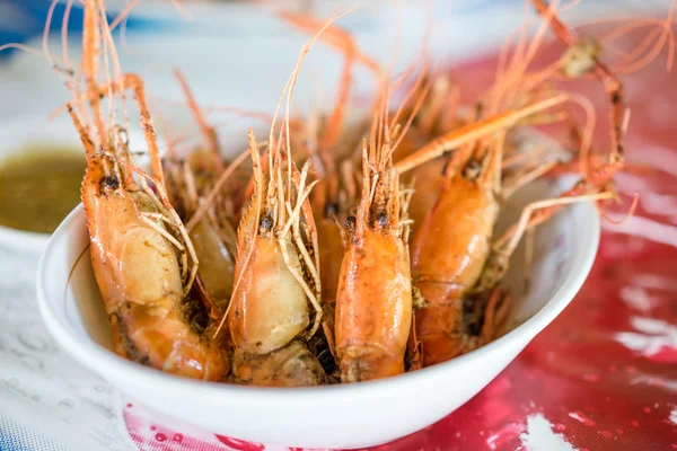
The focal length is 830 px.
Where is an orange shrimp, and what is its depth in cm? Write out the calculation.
Location: (278, 268)
Edge pixels: (271, 383), (335, 15)
Size in the image = sqrt((335 - 271)^2 + (383 - 15)^2) = 374 px
Real size ≈ 12.1 cm
Depth = focal length * real size / size in the image = 830 * 12.1 / 374 = 26.9 cm
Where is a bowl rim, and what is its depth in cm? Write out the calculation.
Location: (325, 392)
Edge pixels: (68, 352), (569, 302)
Size in the image = sqrt((569 - 68)^2 + (352 - 302)^2) = 503 px
Real size ≈ 13.5 cm
Depth = focal length * real size / size in the image = 830 * 13.5 / 503 = 22.3 cm
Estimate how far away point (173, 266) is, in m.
0.273
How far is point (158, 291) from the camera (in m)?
0.266
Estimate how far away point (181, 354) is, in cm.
25.6
